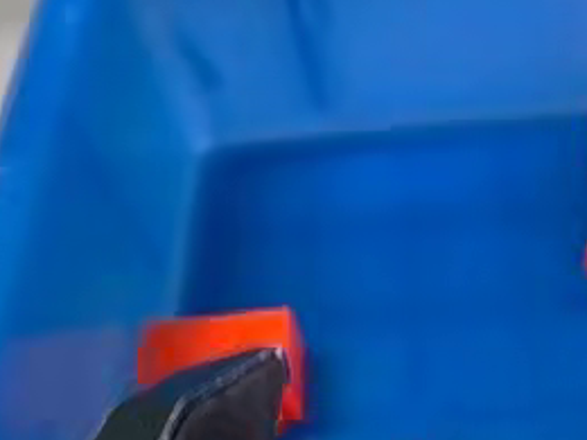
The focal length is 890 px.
* **viewer distance to the point at <346, 253>:** 21.4cm.
* **estimated 3D distance, the point at <351, 34> to the point at <244, 353>:** 13.9cm.
* **the point at <141, 50>–the point at <346, 253> distance:** 6.9cm.
* **farther from lens, the point at <351, 34> or the point at <244, 353>:** The point at <351, 34>.
* **estimated 3D distance, the point at <202, 233> to the point at <82, 217>:** 4.4cm.
* **depth at the point at <82, 217>:** 18.9cm.
* **camera-to-point at <387, 210> distance:** 22.1cm.
* **depth to the point at <141, 50>:** 22.6cm.
